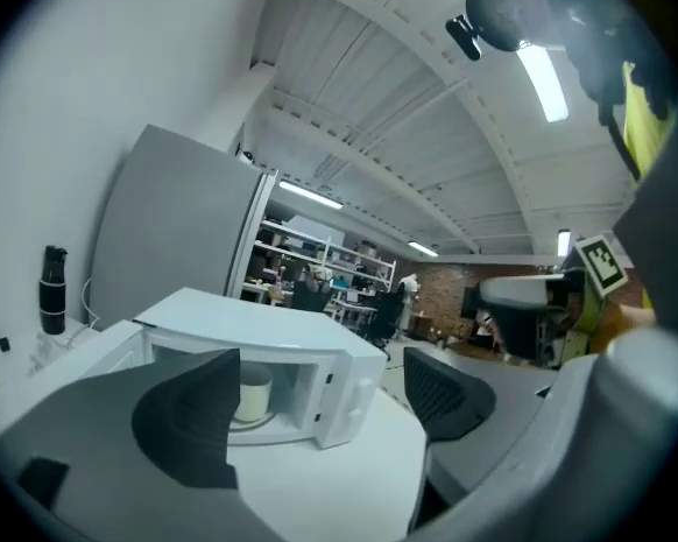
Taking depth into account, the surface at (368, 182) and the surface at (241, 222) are 2.8 meters apart.
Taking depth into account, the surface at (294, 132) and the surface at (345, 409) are 2.5 meters apart.
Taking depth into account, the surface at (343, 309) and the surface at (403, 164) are 2.7 meters apart.
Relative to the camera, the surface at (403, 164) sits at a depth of 2.2 meters.
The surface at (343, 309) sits 3.5 meters from the camera.
